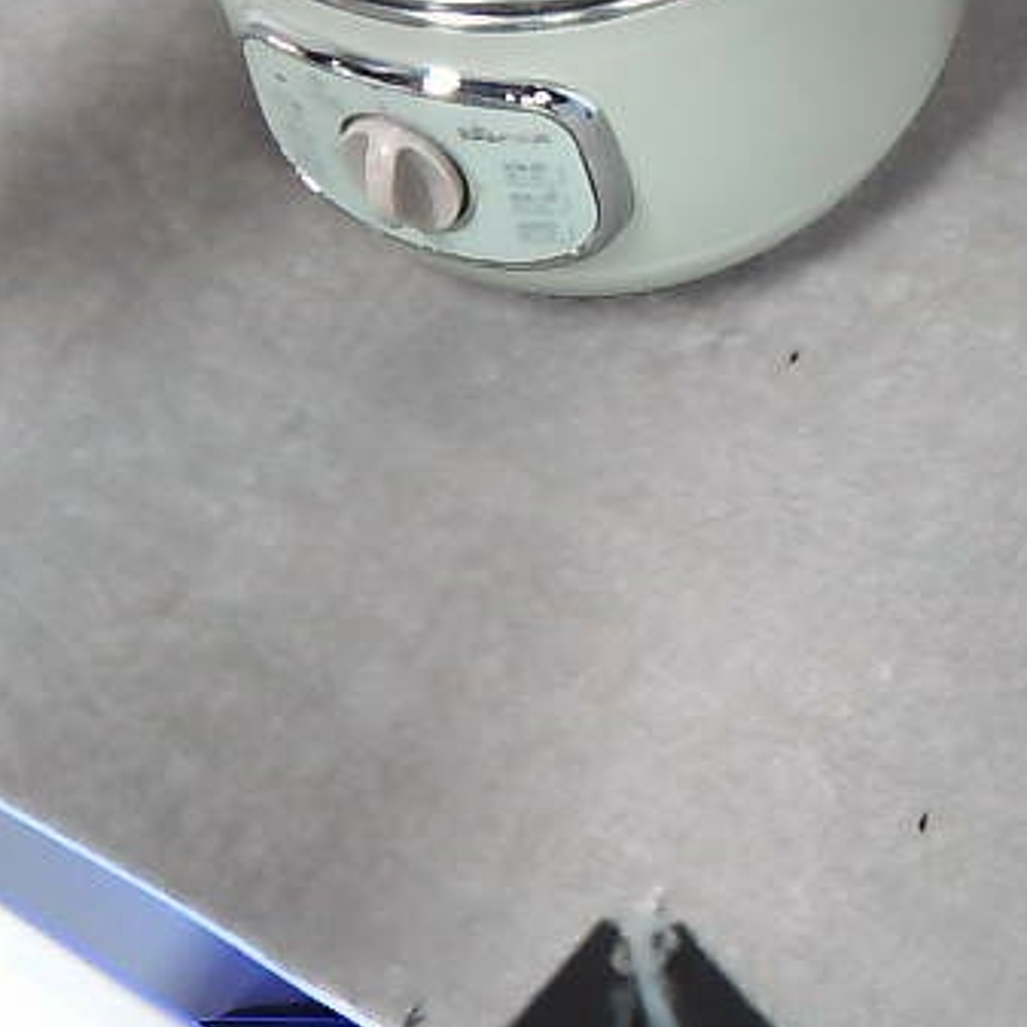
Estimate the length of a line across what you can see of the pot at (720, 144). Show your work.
Real span ≈ 20.3 cm
Edge pixels: (266, 127), (909, 127)
Span in the image = 909 − 266 = 643 px
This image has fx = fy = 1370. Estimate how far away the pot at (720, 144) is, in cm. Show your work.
Distance = focal length × real span / span in the image = 1370 × 20.3 / 643 = 43.3 cm
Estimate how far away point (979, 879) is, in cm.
40.3
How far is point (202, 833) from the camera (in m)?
0.437
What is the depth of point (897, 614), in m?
0.432
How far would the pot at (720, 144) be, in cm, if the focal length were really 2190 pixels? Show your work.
Distance = focal length × real span / span in the image = 2190 × 20.3 / 643 = 69.1 cm
